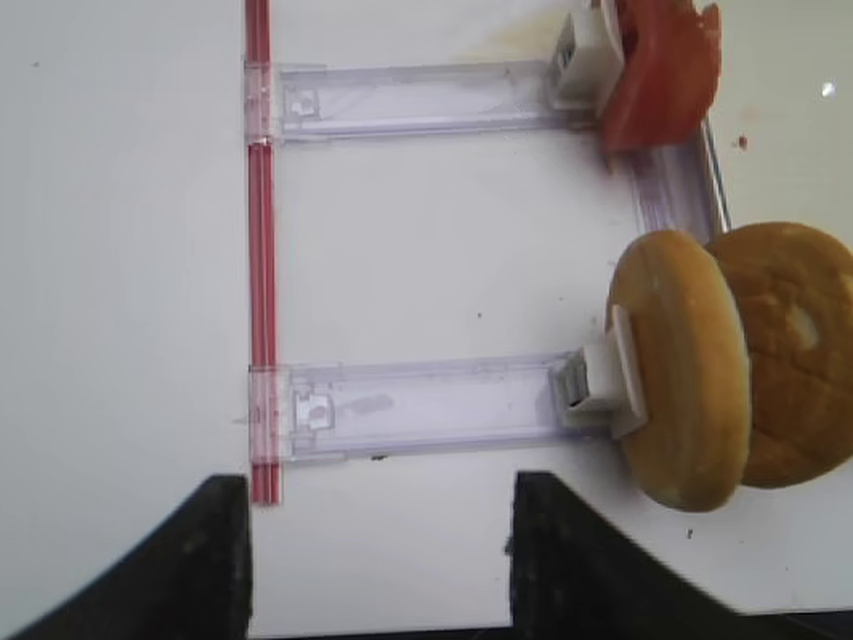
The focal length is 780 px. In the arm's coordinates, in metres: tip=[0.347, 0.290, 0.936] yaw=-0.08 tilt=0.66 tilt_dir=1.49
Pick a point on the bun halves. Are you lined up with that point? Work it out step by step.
Bun halves: pixel (680, 369)
Going straight down, the gripper lands at: (374, 558)
Offset right in the picture ≈ 0.089 m
Offset up in the picture ≈ 0.051 m
Picture right, in the arm's axes = (cos(yaw), sin(yaw)) = (cos(-0.08), sin(-0.08)) = (0.997, -0.080)
Picture up, in the arm's axes = (-sin(yaw), cos(yaw)) = (0.080, 0.997)
Move = offset right × picture right + offset up × picture up = 0.089 × (0.997, -0.080) + 0.051 × (0.080, 0.997) = (0.093, 0.044) m
New position = tip + move = (0.347, 0.290) + (0.093, 0.044) = (0.440, 0.334) m
Distance to move = √(0.093² + 0.044²) = 0.103 m
Lined up (within 0.02 m)? 0.103 ≥ 0.02, so no
